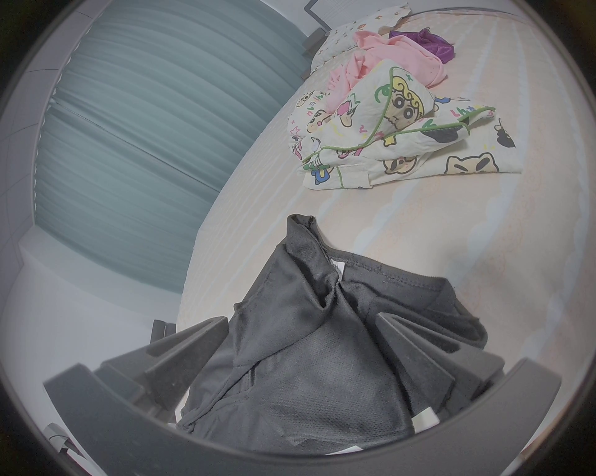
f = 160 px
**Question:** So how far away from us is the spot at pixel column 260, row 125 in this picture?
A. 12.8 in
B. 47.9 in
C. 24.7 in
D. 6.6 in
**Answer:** B. 47.9 in

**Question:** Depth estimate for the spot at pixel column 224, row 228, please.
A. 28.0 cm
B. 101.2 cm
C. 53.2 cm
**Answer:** C. 53.2 cm

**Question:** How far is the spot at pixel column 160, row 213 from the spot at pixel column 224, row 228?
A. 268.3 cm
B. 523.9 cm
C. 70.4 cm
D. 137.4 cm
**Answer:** D. 137.4 cm

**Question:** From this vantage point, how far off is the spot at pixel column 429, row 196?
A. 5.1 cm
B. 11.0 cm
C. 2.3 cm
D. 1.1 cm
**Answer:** B. 11.0 cm

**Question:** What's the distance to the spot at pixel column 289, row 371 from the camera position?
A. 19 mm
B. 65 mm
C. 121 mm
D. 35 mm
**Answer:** C. 121 mm

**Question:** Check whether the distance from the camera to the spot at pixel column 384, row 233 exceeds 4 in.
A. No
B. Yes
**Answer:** B. Yes

